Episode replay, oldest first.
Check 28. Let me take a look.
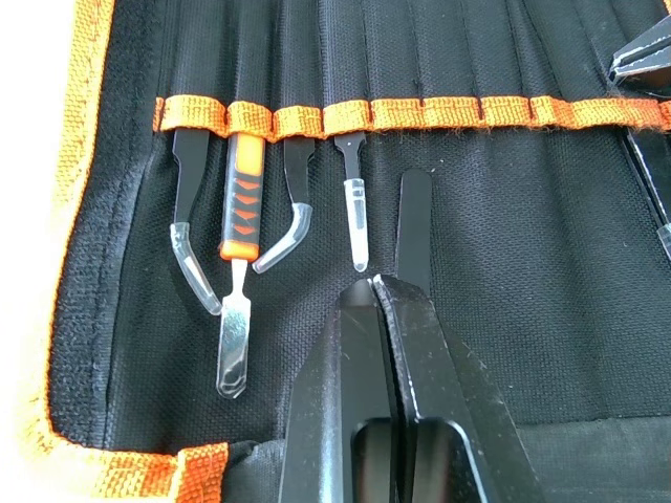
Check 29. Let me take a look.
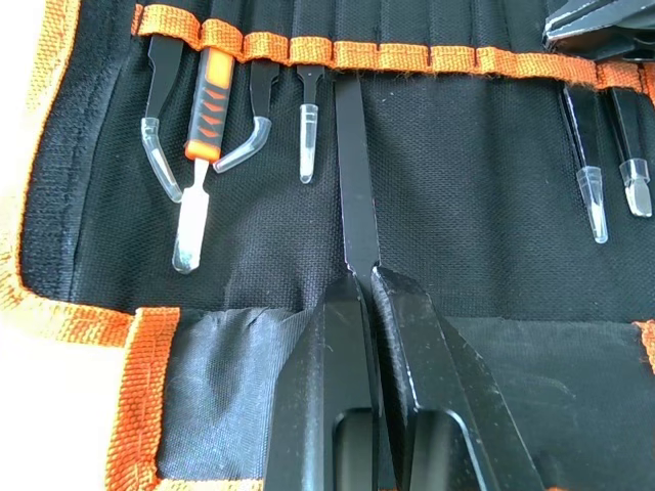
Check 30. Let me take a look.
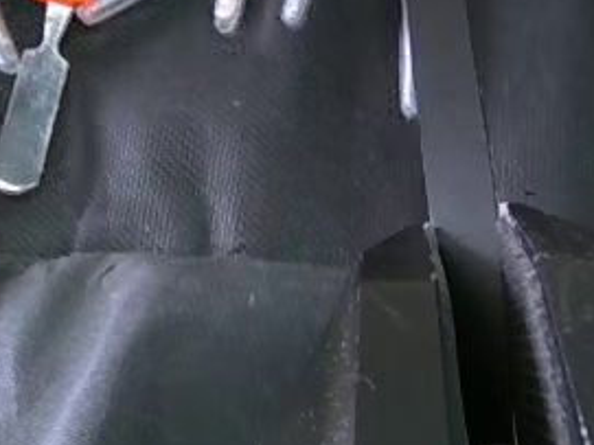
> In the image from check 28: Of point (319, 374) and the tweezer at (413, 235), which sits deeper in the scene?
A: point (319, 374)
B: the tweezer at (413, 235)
B
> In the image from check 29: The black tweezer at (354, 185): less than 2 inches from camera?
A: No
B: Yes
A
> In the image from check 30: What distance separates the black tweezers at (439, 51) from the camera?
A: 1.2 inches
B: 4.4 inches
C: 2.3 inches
B
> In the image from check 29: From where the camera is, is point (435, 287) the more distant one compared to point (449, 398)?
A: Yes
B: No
A
